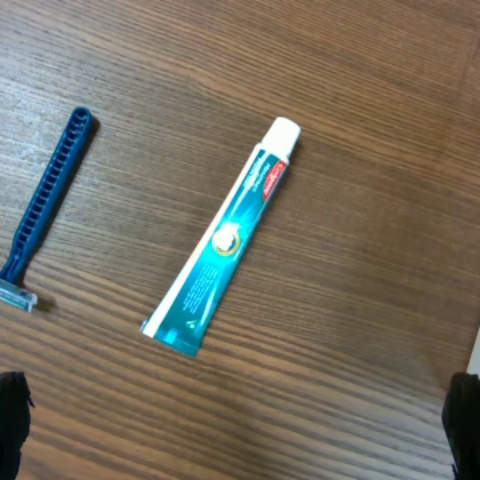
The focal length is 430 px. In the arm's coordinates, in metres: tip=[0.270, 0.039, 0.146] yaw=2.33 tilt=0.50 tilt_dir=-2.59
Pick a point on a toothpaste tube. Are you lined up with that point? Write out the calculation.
Toothpaste tube: at (175, 326)
Spot straight below the gripper: (208, 308)
Offset right in the image ≈ -0.019 m
Offset up in the image ≈ -0.010 m
Image right, in the arm's axes = (cos(yaw), sin(yaw)) = (cos(2.33), sin(2.33)) = (-0.688, 0.725)
Image up, in the arm's axes = (-sin(yaw), cos(yaw)) = (-0.725, -0.688)
Move = offset right * image right + offset up * image up = -0.019 * (-0.688, 0.725) + (-0.010) * (-0.725, -0.688) = (0.020, -0.007) m
Goal = tip + move = (0.270, 0.039) + (0.020, -0.007) = (0.290, 0.032) m
Distance to move = sqrt(0.020^2 + (-0.007)^2) = 0.021 m
Lined up (within 0.02 m)? 0.021 >= 0.02, so no
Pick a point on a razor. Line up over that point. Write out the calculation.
Razor: at (0, 286)
Spot straight below the gripper: (208, 308)
Offset right in the image ≈ -0.109 m
Offset up in the image ≈ 0.013 m
Image right, in the arm's axes = (cos(yaw), sin(yaw)) = (cos(2.33), sin(2.33)) = (-0.688, 0.725)
Image up, in the arm's axes = (-sin(yaw), cos(yaw)) = (-0.725, -0.688)
Move = offset right * image right + offset up * image up = -0.109 * (-0.688, 0.725) + 0.013 * (-0.725, -0.688) = (0.066, -0.088) m
Goal = tip + move = (0.270, 0.039) + (0.066, -0.088) = (0.336, -0.049) m
Distance to move = sqrt(0.066^2 + (-0.088)^2) = 0.110 m
Lined up before the move (within 0.02 m)? 0.110 >= 0.02, so no
